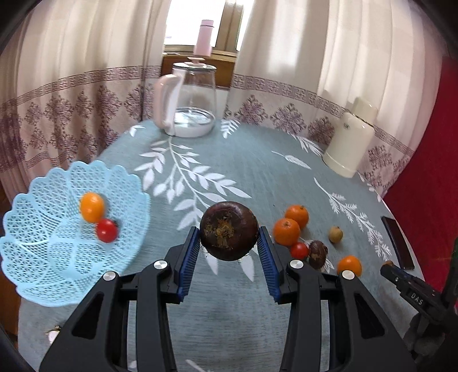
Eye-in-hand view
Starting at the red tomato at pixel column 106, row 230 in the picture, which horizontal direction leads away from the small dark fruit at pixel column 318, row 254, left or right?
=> left
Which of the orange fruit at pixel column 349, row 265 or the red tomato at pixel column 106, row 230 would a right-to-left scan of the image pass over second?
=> the red tomato
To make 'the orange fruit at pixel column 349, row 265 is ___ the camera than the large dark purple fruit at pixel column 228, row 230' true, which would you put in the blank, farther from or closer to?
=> farther from
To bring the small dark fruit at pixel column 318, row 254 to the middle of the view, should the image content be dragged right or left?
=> left
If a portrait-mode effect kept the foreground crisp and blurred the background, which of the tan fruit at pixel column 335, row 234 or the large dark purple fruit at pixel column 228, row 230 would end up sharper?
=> the large dark purple fruit
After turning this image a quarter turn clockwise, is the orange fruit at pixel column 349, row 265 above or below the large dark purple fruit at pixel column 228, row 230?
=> below
